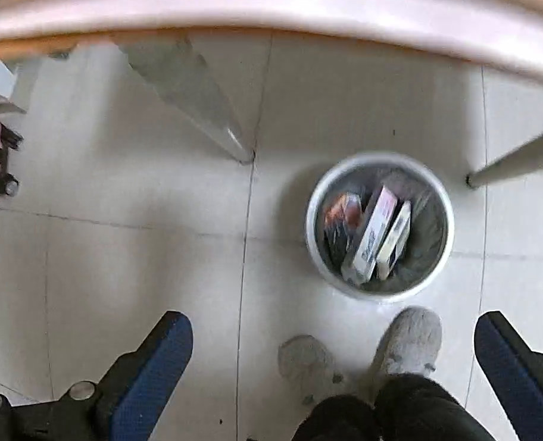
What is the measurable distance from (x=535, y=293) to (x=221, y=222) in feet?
2.61

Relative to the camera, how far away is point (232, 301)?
81.4cm

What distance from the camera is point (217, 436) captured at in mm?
790

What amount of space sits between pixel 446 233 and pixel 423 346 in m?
0.30

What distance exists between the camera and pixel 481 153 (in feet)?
2.54

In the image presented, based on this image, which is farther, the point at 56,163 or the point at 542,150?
the point at 56,163

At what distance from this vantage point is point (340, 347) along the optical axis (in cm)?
77.6

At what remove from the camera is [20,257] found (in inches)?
36.39

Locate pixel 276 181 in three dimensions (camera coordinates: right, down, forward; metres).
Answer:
(0.011, -0.089, 0.829)

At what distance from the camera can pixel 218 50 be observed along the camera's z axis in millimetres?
891

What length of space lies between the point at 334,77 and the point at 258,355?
68.6 cm

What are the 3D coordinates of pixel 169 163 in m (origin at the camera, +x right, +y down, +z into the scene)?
(-0.253, -0.138, 0.870)

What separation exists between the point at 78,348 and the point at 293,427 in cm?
60.7

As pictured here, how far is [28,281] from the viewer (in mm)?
909

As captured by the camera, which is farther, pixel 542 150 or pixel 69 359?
pixel 69 359

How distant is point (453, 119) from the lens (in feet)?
2.60

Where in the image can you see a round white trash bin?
[432, 271]
